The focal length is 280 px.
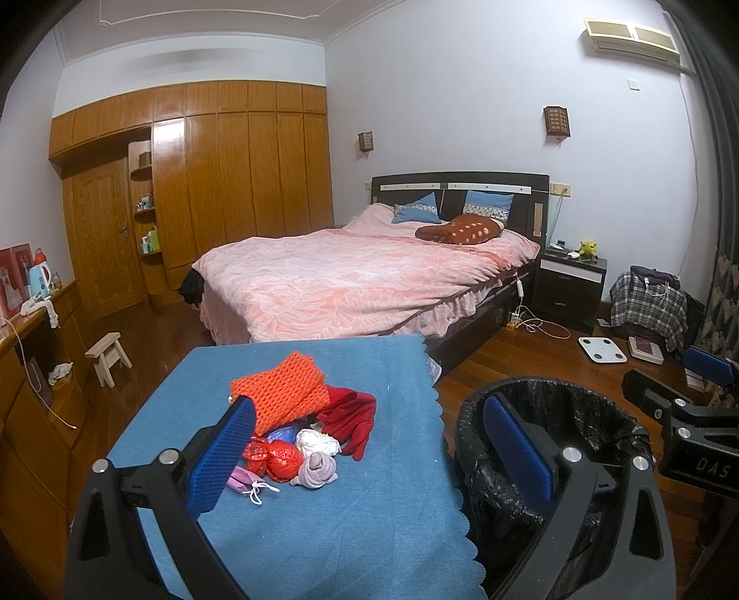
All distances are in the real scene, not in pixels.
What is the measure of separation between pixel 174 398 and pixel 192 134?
3.071m

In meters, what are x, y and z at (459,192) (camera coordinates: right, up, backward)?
(0.777, 1.064, -2.207)

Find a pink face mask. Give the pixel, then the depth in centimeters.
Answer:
(245, 480), 27.8 centimeters

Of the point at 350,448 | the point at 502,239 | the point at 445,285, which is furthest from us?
the point at 502,239

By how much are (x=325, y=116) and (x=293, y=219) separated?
1548 millimetres

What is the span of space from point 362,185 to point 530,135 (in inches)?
80.39

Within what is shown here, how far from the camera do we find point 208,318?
155.3 centimetres

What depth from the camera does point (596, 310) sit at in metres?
1.403

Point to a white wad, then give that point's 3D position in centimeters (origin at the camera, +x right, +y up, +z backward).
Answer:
[317, 440], at (-6.9, -16.5, -34.3)

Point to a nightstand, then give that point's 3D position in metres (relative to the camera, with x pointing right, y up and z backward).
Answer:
[570, 285], at (1.306, 0.189, -1.499)

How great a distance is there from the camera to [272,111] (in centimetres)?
262.6

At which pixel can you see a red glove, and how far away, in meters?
[351, 420], 0.367 meters

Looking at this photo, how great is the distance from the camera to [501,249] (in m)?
1.534

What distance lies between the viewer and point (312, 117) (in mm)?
2999

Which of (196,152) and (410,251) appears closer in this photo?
(410,251)

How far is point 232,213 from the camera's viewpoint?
2.783m

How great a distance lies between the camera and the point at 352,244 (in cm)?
173.4

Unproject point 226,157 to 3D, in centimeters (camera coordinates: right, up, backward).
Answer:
(-159.4, 175.6, -249.8)

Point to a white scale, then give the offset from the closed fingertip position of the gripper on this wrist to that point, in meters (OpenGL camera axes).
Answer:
(602, 349), offset (1.419, -0.176, -1.155)

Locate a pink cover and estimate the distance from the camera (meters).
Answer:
(360, 281), 1.011 meters

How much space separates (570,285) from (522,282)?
34.7 cm

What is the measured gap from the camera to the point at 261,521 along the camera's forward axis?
25.6cm

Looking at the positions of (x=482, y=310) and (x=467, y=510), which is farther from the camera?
(x=482, y=310)
